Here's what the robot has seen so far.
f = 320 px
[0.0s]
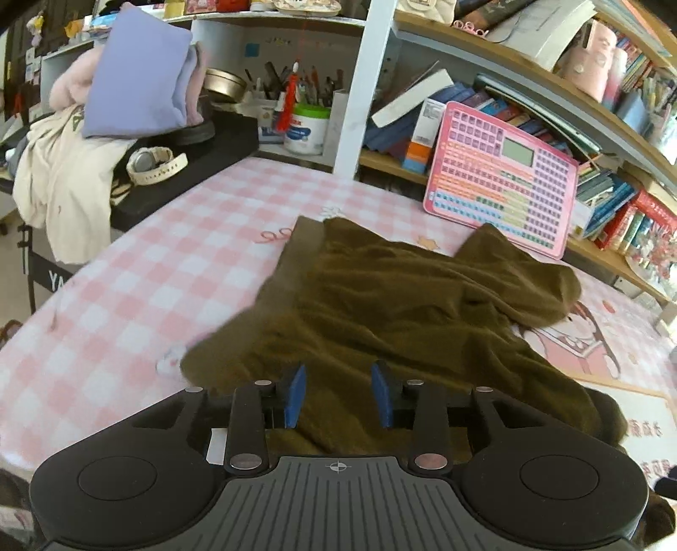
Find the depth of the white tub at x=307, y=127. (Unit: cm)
56.3 cm
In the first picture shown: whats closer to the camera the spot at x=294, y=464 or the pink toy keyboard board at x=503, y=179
the spot at x=294, y=464
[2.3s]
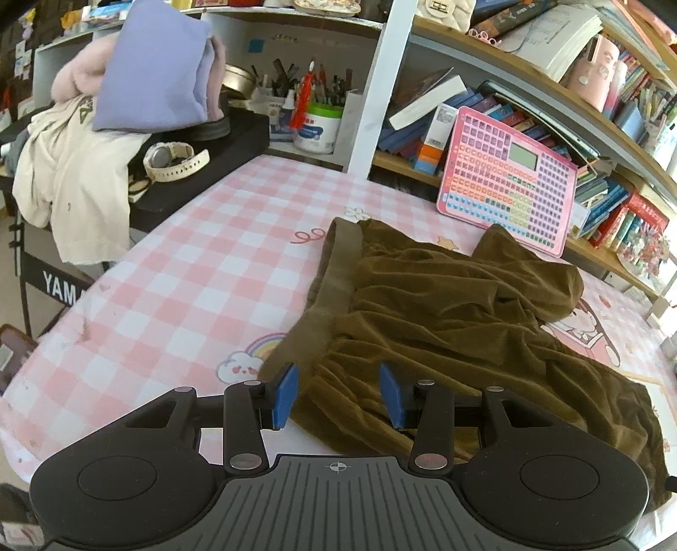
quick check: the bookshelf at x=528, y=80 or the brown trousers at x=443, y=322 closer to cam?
the brown trousers
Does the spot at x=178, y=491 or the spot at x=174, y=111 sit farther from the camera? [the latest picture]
the spot at x=174, y=111
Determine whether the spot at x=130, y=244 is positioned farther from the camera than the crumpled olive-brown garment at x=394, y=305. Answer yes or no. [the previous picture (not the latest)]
yes
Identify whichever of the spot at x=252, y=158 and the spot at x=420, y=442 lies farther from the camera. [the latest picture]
the spot at x=252, y=158
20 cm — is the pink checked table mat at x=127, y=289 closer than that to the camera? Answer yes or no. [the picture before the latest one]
no
